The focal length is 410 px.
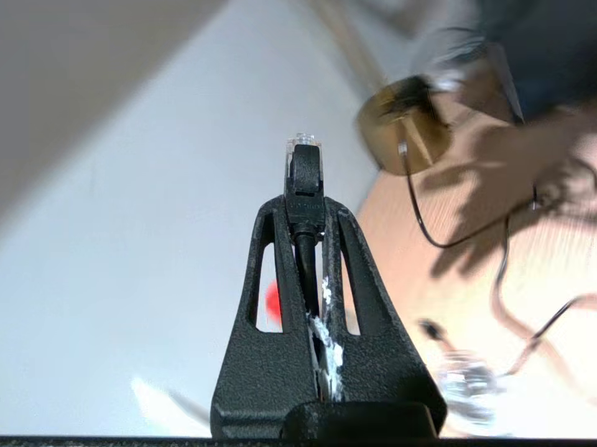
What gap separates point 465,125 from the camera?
663 millimetres

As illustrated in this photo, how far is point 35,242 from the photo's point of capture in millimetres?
370

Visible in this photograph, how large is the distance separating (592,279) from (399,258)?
0.215m

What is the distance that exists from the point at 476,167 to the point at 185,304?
0.442 metres

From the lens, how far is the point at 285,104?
0.592m

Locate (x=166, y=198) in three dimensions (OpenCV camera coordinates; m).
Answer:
(-0.156, -0.030, 0.463)

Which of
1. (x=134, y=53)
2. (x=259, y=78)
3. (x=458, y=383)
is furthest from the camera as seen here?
(x=259, y=78)

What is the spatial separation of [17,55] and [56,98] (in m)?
0.049

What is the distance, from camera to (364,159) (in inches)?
28.11

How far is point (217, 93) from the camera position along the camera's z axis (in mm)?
513

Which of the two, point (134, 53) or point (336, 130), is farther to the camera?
point (336, 130)

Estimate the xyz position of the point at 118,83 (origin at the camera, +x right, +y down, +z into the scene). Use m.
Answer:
(-0.198, -0.155, 0.427)

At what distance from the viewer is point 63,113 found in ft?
1.278

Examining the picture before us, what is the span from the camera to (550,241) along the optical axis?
1.479 feet

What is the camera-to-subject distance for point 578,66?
515 mm

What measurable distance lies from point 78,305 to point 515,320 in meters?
0.445

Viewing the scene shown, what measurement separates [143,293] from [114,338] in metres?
0.056

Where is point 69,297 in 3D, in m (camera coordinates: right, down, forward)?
(-0.232, 0.075, 0.389)

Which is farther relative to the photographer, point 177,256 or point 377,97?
point 377,97

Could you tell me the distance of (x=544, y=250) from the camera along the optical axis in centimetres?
44.8

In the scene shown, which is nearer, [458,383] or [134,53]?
[458,383]

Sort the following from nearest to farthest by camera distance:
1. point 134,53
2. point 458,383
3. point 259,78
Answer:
1. point 458,383
2. point 134,53
3. point 259,78

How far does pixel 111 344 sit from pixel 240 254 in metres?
0.193
